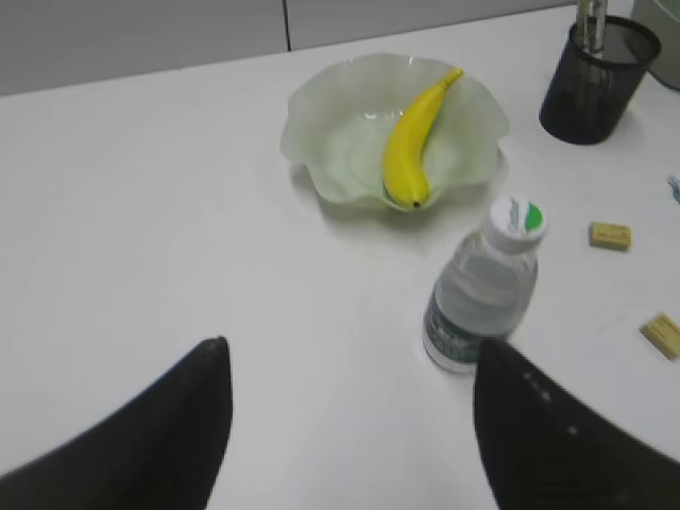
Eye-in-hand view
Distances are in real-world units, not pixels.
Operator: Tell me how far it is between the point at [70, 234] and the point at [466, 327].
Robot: The distance is about 14.5 in.
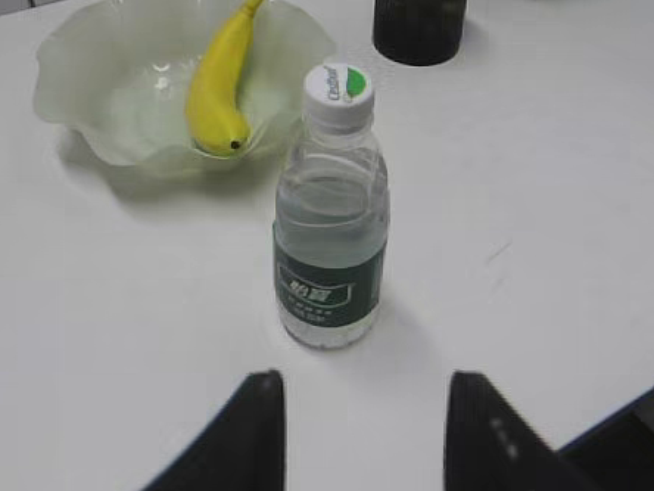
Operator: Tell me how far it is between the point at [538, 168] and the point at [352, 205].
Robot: The distance is about 9.4 in.
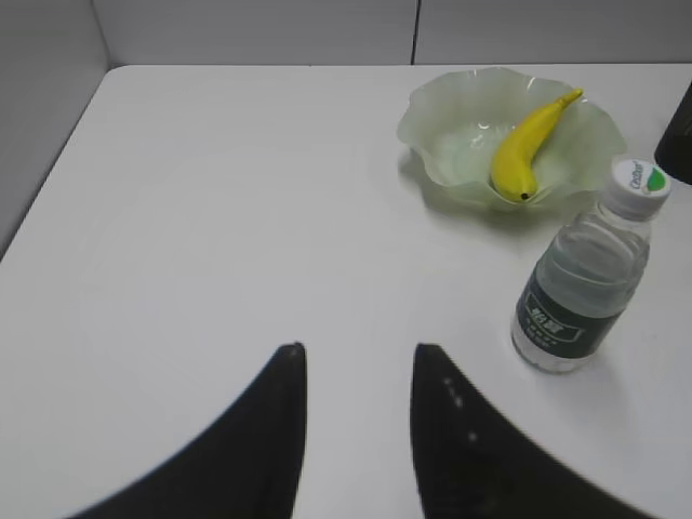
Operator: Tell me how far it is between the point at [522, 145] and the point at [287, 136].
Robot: The distance is about 9.8 in.
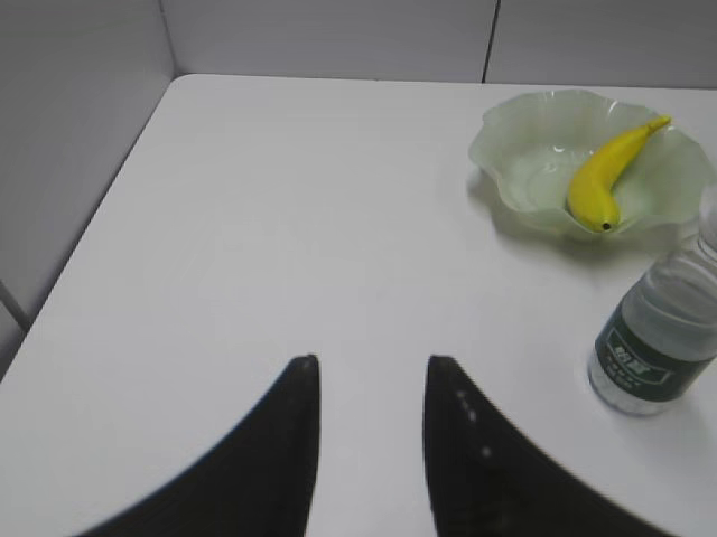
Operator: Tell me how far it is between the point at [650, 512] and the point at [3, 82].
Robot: The distance is about 20.2 in.
